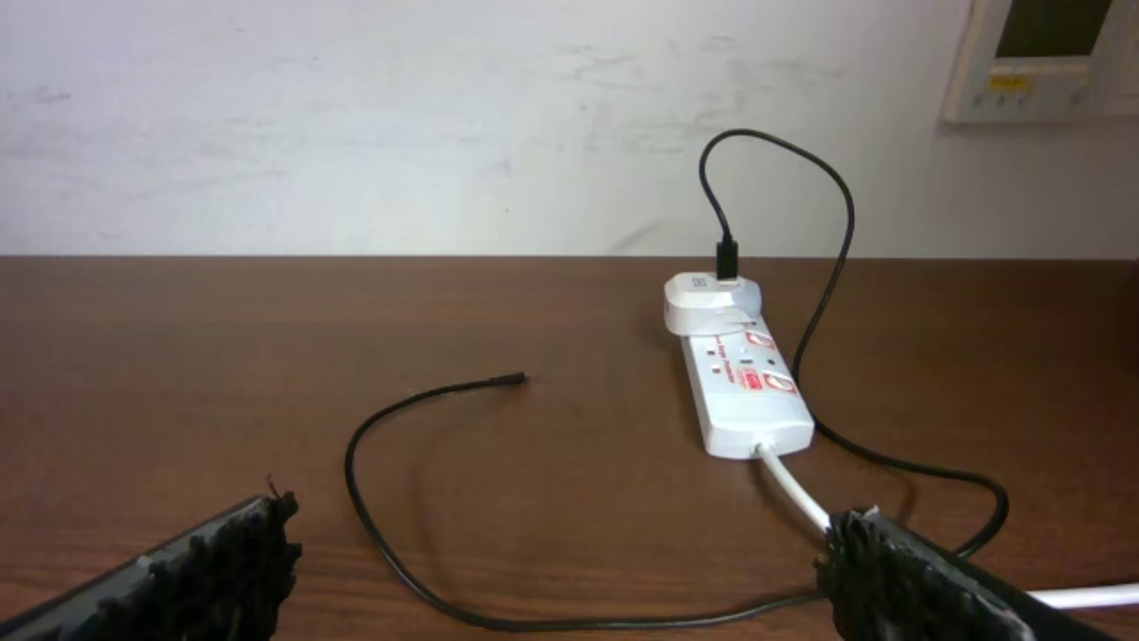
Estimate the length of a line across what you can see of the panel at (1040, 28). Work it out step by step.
Real span ≈ 7.5 cm
Endpoints: (1004, 28), (1100, 28)
Apparent span = 1100 - 1004 = 96 px
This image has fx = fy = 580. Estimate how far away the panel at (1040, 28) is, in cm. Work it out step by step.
Depth = focal length · real span / apparent span = 580 · 7.5 / 96 = 45.3 cm
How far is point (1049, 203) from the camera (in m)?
0.560
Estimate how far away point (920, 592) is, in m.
0.072
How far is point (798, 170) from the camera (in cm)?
56.3
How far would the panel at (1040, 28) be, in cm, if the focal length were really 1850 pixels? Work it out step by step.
Depth = focal length · real span / apparent span = 1850 · 7.5 / 96 = 144.5 cm
